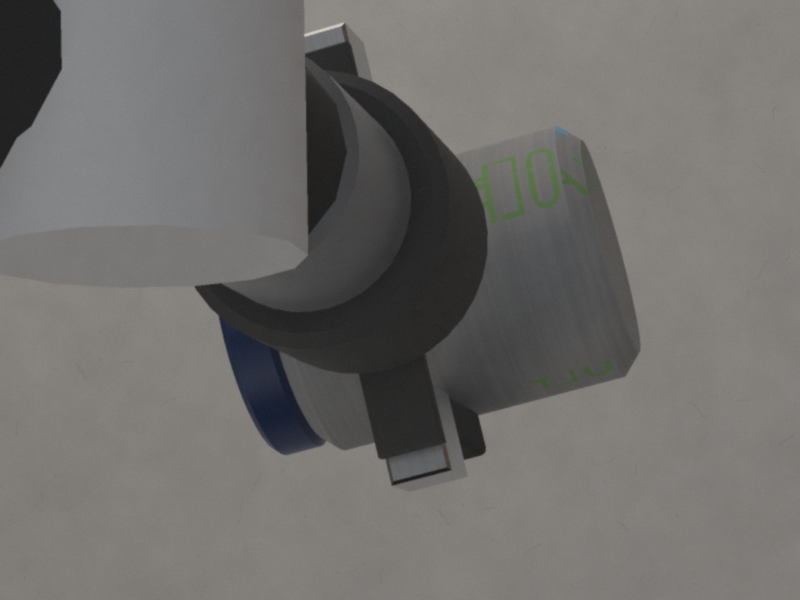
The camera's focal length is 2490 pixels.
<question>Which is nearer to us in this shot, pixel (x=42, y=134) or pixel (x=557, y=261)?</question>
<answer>pixel (x=42, y=134)</answer>
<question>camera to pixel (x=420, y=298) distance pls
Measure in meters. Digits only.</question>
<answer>0.604</answer>
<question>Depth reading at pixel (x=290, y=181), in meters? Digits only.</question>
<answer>0.462</answer>
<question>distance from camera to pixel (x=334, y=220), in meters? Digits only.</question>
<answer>0.541</answer>
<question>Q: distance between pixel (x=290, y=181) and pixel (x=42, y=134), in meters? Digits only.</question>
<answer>0.047</answer>
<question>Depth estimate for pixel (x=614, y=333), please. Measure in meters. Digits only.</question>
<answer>0.716</answer>
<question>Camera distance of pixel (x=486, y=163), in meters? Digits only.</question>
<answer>0.726</answer>
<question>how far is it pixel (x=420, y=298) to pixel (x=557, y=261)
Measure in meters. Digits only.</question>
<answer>0.109</answer>
